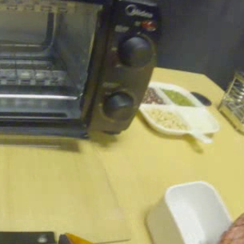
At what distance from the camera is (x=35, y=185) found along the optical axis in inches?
9.44

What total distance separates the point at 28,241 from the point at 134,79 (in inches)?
8.23

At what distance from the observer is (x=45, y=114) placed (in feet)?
0.941

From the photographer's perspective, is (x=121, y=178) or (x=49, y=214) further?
(x=121, y=178)

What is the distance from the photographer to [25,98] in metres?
0.295

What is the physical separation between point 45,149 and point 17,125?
0.047 meters

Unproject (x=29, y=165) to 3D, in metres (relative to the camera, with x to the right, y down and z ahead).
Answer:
(-0.098, 0.055, 0.260)

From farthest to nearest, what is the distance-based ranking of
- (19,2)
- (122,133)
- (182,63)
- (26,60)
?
(182,63) > (26,60) > (122,133) > (19,2)

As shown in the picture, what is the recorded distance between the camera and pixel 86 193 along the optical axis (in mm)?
255

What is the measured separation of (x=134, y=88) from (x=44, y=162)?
0.139m

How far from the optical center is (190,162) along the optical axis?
1.175ft

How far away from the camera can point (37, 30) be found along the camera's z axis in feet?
1.411

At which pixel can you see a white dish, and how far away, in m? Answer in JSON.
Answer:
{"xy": [187, 221], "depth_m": 0.251}

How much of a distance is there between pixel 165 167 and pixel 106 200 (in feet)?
0.351

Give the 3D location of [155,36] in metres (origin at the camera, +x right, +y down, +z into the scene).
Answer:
(0.044, -0.100, 0.259)

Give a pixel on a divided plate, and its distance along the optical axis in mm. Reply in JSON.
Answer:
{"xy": [178, 109], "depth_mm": 453}

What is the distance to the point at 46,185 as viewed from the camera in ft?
0.804

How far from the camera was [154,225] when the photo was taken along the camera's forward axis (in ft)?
0.754
